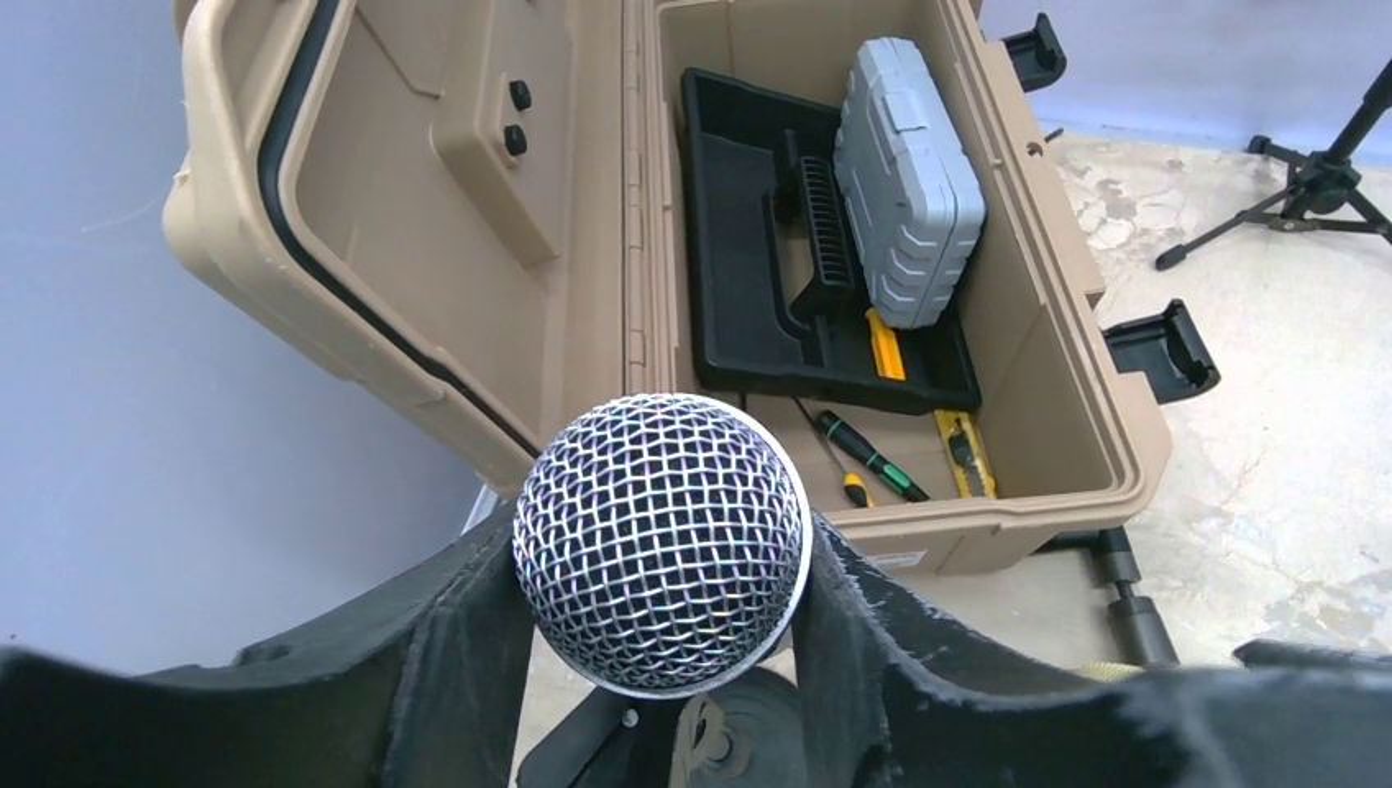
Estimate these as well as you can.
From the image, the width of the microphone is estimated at 4.8cm.
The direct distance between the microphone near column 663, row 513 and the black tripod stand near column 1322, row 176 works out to 64.4cm.
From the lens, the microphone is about 11.1cm away.
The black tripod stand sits 51.8cm from the camera.
